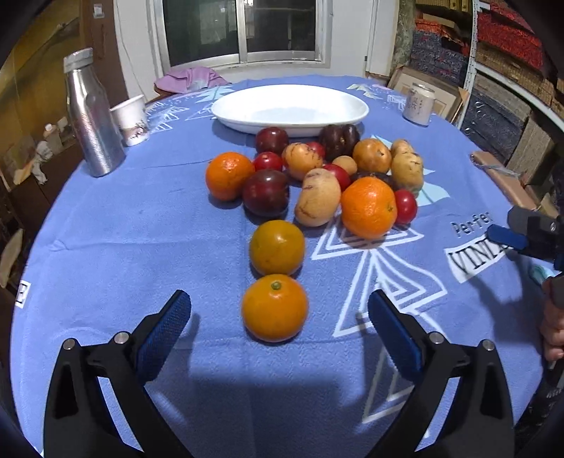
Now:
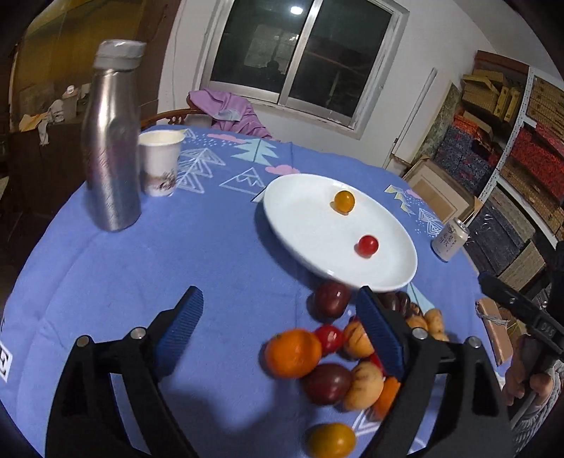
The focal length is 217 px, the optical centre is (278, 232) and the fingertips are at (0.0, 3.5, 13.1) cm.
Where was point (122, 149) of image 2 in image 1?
[98, 110]
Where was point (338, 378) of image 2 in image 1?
[270, 178]
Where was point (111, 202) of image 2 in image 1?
[100, 148]
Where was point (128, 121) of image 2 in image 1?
[96, 92]
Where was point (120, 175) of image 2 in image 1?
[100, 127]
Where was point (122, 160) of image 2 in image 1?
[100, 117]
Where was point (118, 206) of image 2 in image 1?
[105, 150]
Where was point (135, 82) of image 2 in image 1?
[94, 71]
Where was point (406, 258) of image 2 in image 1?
[354, 107]
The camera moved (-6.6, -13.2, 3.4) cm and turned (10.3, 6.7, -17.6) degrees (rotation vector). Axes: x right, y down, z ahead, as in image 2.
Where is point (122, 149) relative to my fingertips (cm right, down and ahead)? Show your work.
Match in image 1: (98, 110)
Lens distortion: too large to triangulate
Depth by eye ≈ 16.7 cm
Right of the camera ≈ -15.9 cm
Down from the camera ≈ -8.4 cm
From the fingertips = (right, down, depth) − fingertips = (-15.9, -8.4, 16.7) − (0.0, 3.5, 13.1) = (-15.9, -11.9, 3.6) cm
If I closed now, would that point be between the fingertips? no
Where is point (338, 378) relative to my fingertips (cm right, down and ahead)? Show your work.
Match in image 1: (270, 178)
Lens distortion: too large to triangulate
Depth by eye ≈ 13.6 cm
Right of the camera ≈ 4.6 cm
Down from the camera ≈ 11.4 cm
From the fingertips = (right, down, depth) − fingertips = (4.6, 11.4, 13.6) − (0.0, 3.5, 13.1) = (4.6, 7.9, 0.5) cm
If I closed now, would that point be between the fingertips? no
